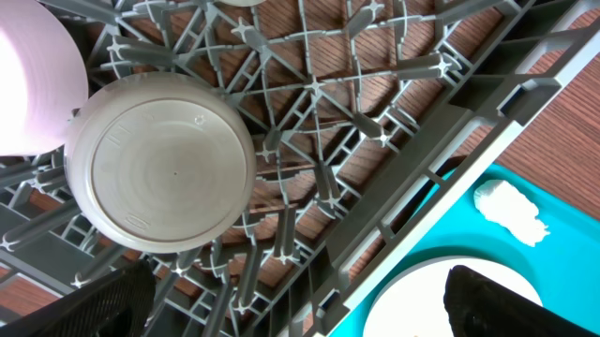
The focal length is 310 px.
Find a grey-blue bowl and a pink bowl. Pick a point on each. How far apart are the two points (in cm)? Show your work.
Grey-blue bowl: at (160, 164), depth: about 17.0 cm
Pink bowl: at (27, 76), depth: about 18.8 cm
Difference across the image: about 10.7 cm
Depth difference = 18.8 - 17.0 = 1.8 cm
Distance = sqrt(difference across the image^2 + depth difference^2) = sqrt(10.7^2 + 1.8^2) = 10.9 cm
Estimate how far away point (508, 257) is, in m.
0.316
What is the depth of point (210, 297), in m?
0.318
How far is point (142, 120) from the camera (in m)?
0.162
